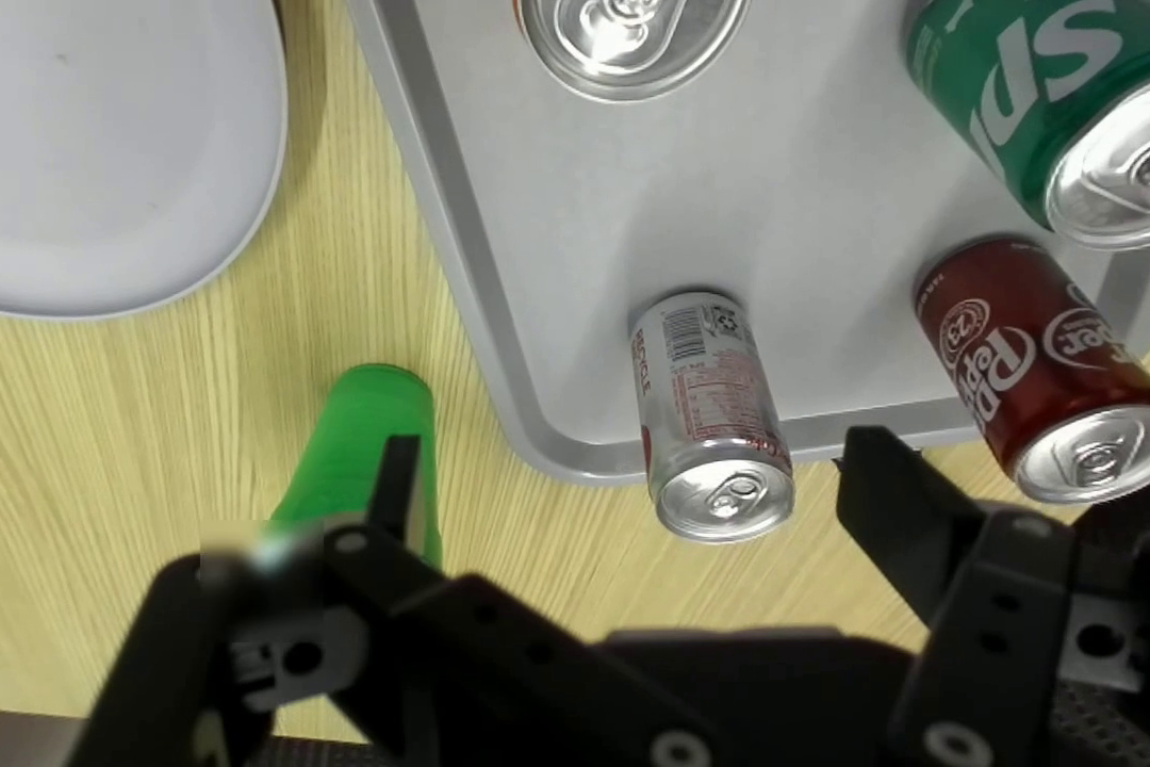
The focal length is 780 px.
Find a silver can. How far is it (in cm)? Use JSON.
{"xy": [719, 394], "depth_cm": 31.1}
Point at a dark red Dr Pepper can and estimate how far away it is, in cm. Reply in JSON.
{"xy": [1022, 351], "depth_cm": 29.3}
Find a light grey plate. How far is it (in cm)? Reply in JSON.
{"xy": [31, 139], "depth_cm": 32.3}
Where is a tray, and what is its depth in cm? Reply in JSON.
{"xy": [522, 213], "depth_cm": 33.9}
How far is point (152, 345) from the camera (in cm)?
40.6
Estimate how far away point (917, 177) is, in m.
0.320
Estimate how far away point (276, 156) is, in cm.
31.2
